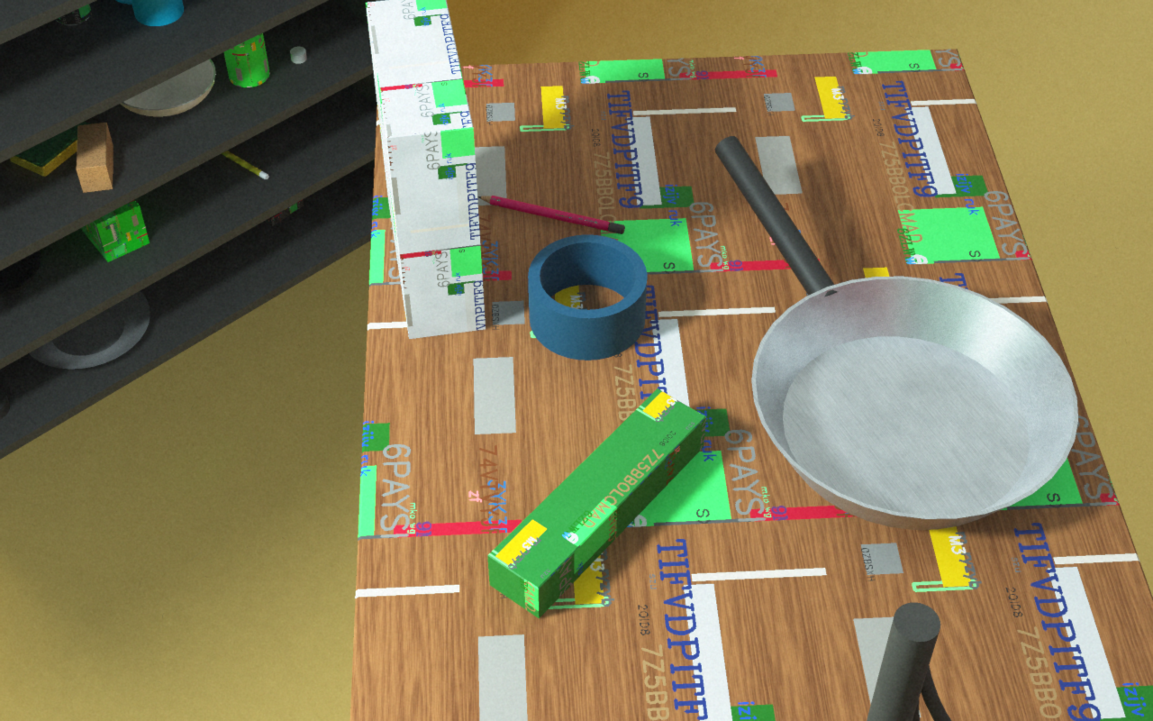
Prompt: Would you mind estimating how wide the box at (595,503) is? Reply in plain English.
Response: About 0.05 metres across.

Prompt: Longest visible extent of the box at (595,503)? Reply in plain English.
Response: About 0.20 metres, I think.

Prompt: Check which of the box at (595,503) and the pen is farther from the camera. Reply in plain English.
Response: The pen is further.

